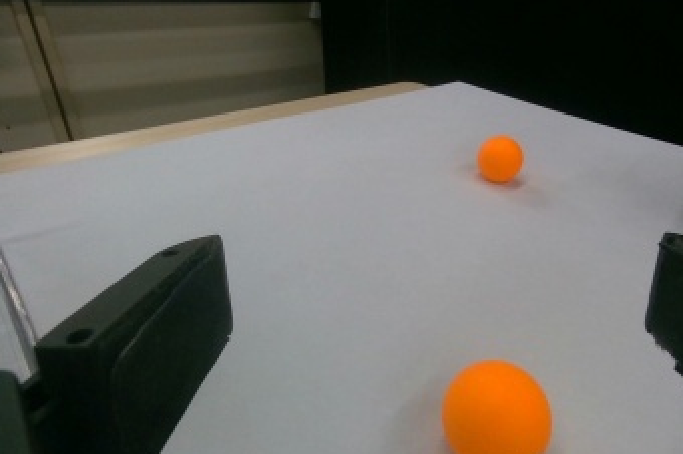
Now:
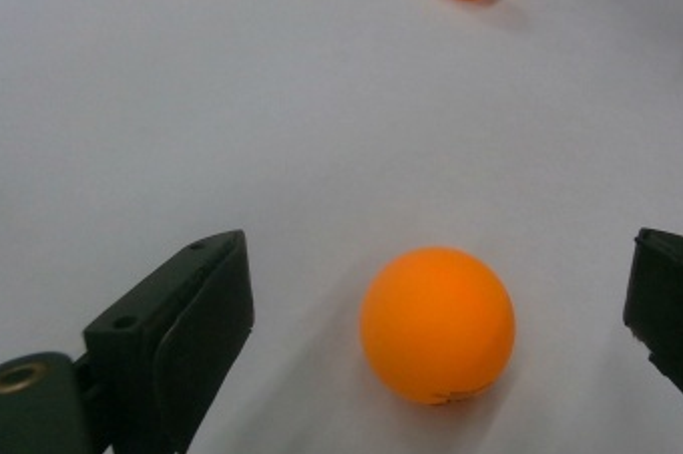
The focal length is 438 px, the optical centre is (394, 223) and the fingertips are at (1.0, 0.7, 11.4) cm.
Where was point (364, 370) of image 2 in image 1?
[445, 447]
